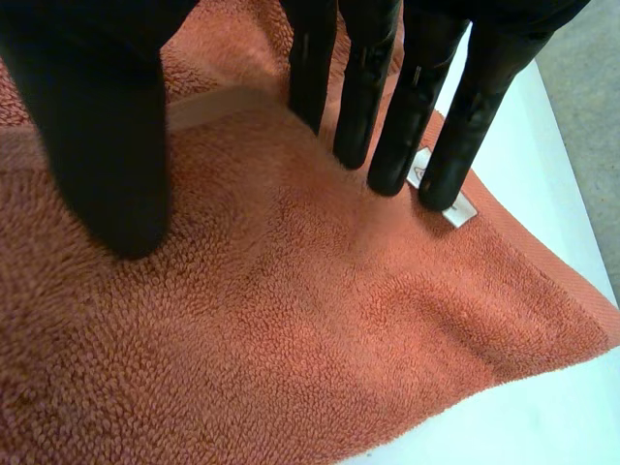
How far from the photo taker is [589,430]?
334 mm

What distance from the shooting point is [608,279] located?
1.779 ft

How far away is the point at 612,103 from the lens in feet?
2.000

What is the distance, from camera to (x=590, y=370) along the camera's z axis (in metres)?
0.375

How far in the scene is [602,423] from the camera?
1.159 feet

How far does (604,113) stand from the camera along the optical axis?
614 mm

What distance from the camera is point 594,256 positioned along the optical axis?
53.0cm

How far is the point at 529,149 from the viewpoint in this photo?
49.8 cm

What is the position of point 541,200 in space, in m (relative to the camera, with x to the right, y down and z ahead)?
(0.284, -0.036, 0.459)

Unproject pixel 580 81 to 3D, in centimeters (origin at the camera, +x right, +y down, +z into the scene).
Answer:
(47.8, -25.7, 65.9)

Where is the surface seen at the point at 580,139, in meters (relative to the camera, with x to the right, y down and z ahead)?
(0.458, -0.151, 0.631)

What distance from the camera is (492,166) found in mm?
393
